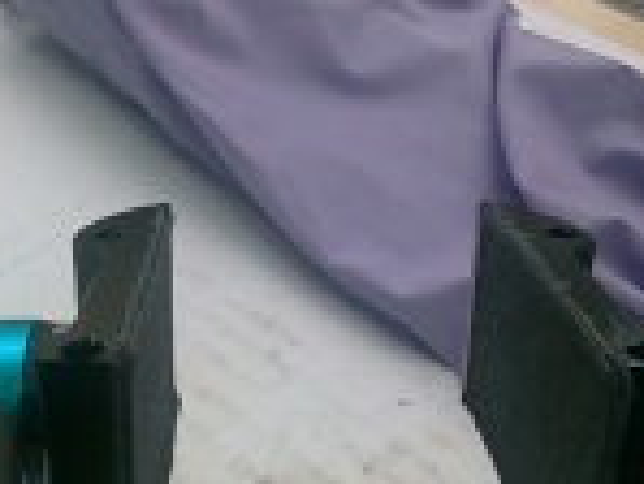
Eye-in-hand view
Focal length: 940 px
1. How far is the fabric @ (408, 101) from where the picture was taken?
33.4 cm
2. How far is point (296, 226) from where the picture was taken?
27.4 cm
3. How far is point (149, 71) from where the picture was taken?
30.4 cm
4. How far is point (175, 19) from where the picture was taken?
32.0 cm
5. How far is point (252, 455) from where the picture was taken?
21.5 cm
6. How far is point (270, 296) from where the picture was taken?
26.4 cm
